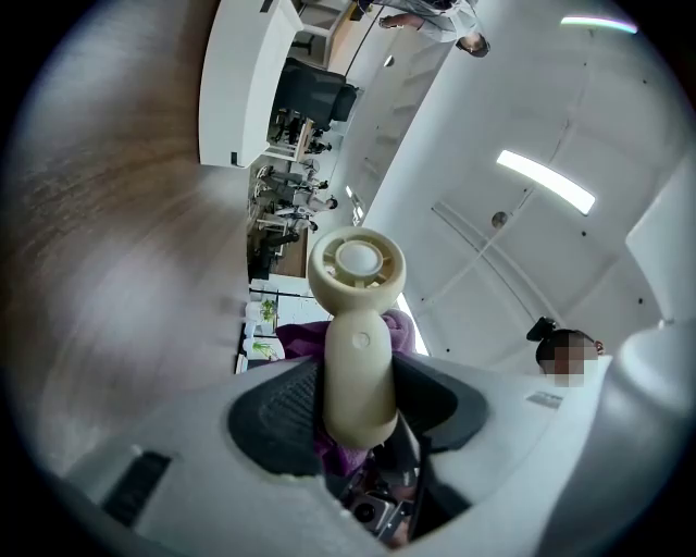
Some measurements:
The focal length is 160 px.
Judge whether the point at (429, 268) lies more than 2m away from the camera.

Yes

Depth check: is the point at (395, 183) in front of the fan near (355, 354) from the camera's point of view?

No

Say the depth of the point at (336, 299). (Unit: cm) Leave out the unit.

10.0

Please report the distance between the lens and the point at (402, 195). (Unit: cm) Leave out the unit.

283.3

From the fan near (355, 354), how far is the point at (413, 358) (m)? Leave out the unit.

0.032

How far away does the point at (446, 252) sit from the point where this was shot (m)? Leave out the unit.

2.862

